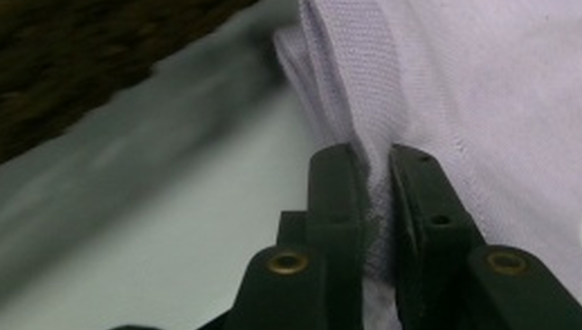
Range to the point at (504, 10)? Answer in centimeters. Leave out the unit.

15.2

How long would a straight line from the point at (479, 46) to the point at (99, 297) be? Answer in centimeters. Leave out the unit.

12.8

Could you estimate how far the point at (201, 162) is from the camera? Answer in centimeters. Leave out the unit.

14.1

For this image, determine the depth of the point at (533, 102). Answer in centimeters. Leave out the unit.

13.1

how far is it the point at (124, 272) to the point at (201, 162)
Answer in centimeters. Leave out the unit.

3.5

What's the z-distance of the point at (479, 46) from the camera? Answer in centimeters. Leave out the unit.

14.3

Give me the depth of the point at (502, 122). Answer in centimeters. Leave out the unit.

12.7

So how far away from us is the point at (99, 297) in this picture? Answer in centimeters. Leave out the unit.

12.8

